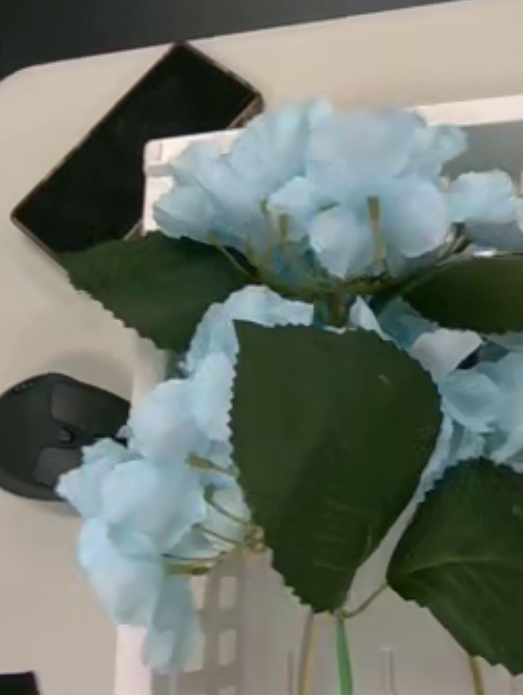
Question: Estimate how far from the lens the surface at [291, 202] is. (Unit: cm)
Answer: 32.6 centimetres

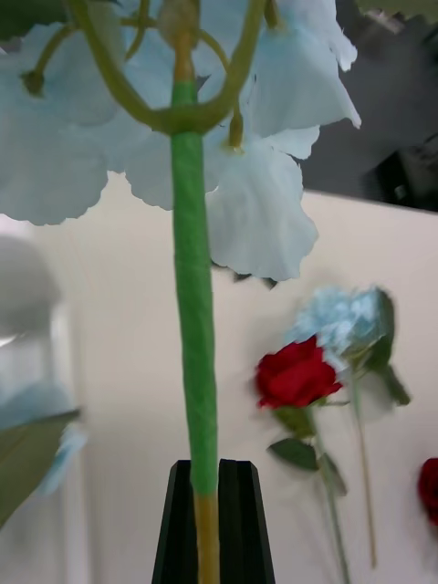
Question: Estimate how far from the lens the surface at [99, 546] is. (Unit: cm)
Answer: 27.1 centimetres

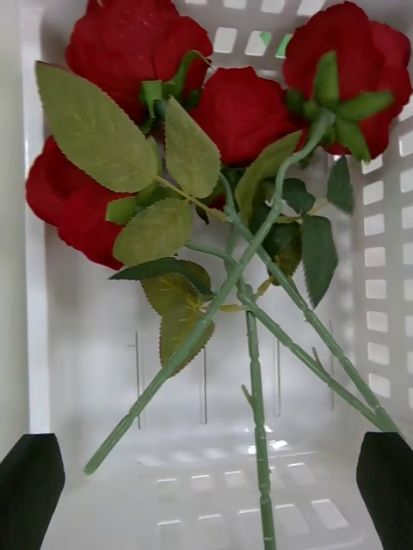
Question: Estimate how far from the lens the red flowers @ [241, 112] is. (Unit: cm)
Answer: 19.2 centimetres

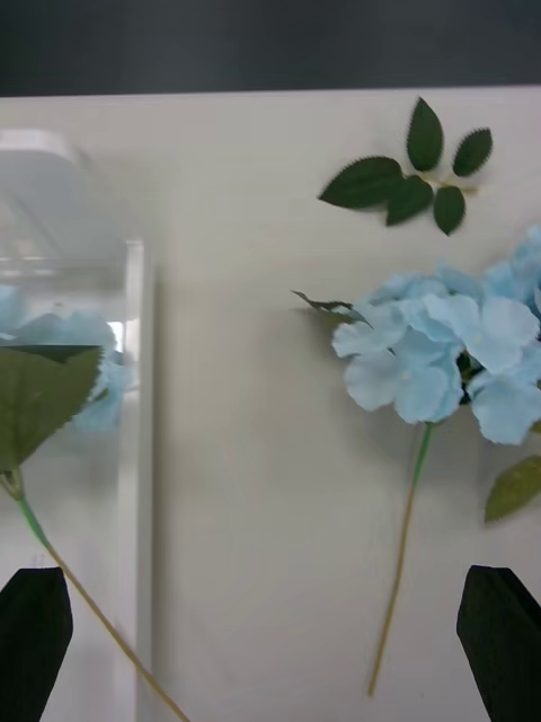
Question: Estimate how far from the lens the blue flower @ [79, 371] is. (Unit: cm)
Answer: 25.2 centimetres

